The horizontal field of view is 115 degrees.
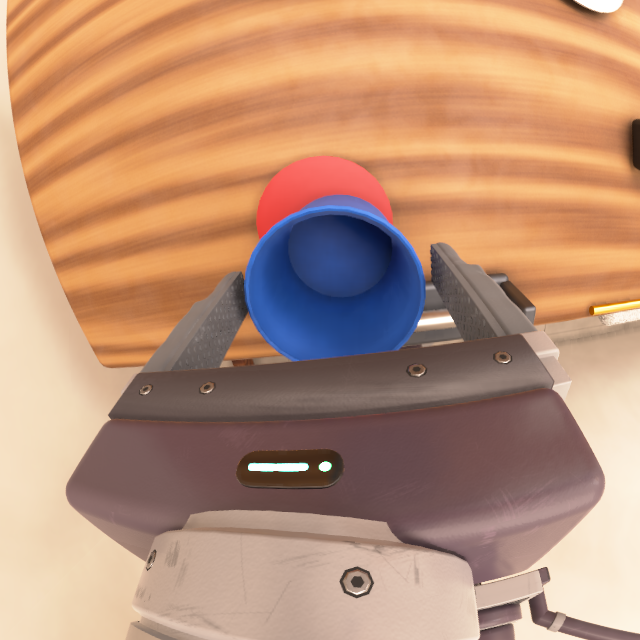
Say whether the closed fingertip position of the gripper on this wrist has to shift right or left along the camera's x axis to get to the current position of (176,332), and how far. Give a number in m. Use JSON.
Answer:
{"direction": "left", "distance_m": 0.072}

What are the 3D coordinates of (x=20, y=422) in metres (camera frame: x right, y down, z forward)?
(-0.483, 0.165, 0.336)

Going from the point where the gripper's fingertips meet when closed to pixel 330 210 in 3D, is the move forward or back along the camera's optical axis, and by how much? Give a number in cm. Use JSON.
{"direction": "back", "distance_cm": 4.4}

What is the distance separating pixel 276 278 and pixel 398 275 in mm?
80

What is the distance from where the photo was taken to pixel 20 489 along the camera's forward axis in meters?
0.296

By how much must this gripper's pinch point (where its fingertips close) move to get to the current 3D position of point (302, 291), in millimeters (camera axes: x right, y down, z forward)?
(-23, 5, 56)

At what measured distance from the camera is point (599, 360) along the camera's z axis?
97.7 centimetres

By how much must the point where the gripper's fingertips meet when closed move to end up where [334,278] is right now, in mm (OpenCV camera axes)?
(2, -6, 64)

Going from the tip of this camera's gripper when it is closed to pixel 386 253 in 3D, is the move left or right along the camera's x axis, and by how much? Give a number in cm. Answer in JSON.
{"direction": "right", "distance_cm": 4.0}

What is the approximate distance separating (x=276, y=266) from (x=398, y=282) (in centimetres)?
8.0

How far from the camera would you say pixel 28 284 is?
387 millimetres

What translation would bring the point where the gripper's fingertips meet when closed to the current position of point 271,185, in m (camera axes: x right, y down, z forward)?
(-0.045, -0.073, 0.036)

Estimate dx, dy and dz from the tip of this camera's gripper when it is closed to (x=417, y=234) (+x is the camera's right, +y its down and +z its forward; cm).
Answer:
(6.6, -4.0, 5.1)

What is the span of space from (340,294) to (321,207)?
0.120 metres

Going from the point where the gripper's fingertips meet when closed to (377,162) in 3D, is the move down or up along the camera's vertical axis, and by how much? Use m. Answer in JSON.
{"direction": "up", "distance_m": 0.088}

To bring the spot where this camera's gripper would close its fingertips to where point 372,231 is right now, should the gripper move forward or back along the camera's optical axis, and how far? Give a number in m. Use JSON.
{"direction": "forward", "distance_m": 0.043}

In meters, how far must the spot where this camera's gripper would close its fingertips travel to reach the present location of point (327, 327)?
0.045

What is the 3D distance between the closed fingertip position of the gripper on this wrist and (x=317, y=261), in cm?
6.3

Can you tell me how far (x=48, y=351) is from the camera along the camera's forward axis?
0.423 m

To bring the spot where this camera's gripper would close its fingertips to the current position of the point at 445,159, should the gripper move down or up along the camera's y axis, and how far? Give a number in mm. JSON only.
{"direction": "up", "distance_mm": 92}
